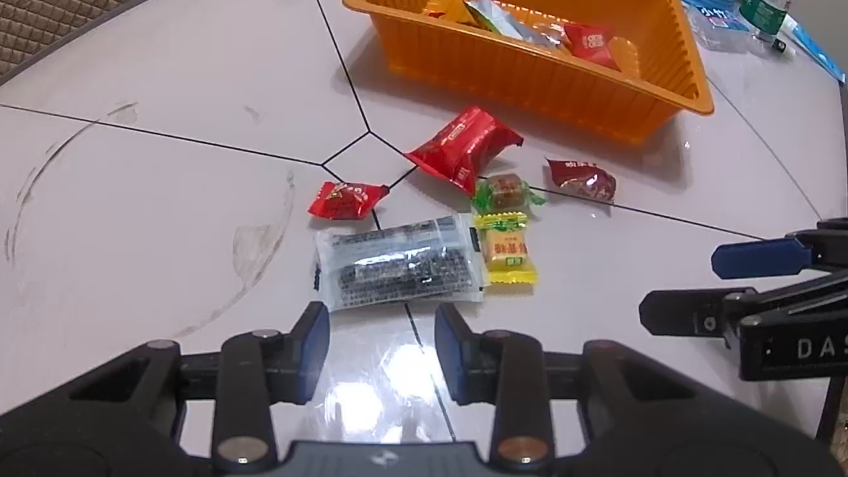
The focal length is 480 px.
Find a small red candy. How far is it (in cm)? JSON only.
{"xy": [469, 142], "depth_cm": 28.6}
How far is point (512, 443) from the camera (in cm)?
6.2
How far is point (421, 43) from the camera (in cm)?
33.9
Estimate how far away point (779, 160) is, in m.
0.338
